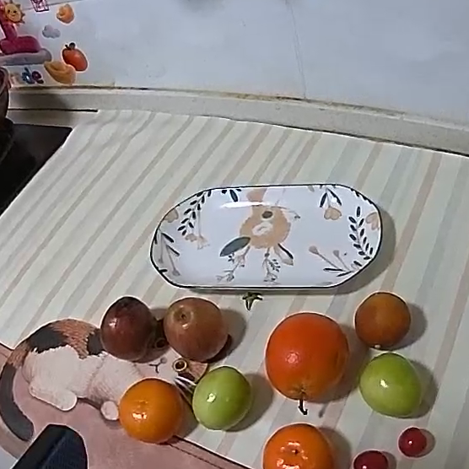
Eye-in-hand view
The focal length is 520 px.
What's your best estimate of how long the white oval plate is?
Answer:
27.6 centimeters
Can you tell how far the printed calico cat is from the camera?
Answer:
56.1 centimeters
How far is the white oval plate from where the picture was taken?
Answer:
62.1 centimeters
